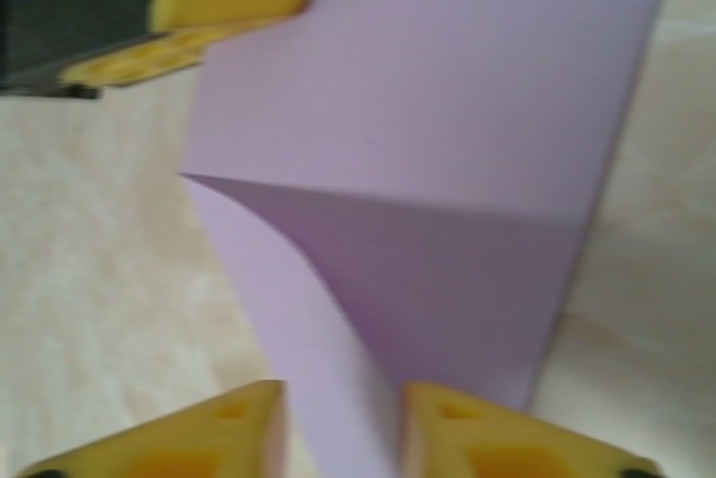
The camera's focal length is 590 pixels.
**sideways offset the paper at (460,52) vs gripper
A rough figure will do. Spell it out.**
right: three centimetres

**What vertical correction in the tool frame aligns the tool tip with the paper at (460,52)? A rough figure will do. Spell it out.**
up: four centimetres

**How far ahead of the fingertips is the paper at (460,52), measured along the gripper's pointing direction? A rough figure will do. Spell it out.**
seven centimetres

